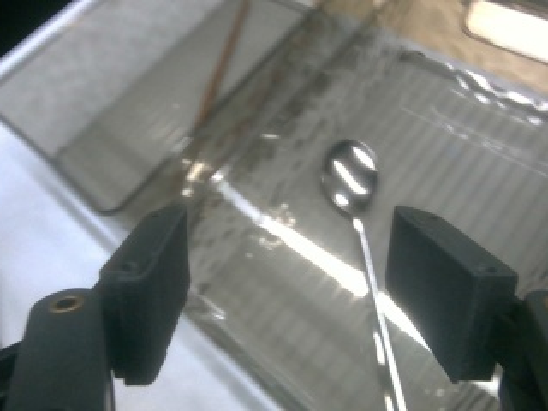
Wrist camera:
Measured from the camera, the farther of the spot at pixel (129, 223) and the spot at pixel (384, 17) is the spot at pixel (384, 17).
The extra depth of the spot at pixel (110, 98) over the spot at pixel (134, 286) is 25.6 cm.
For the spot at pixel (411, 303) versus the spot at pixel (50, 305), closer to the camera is the spot at pixel (50, 305).
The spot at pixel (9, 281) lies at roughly 26.2 cm from the camera.
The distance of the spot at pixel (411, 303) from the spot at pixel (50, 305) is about 7.8 cm.
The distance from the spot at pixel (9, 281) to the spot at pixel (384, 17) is 33.1 cm.
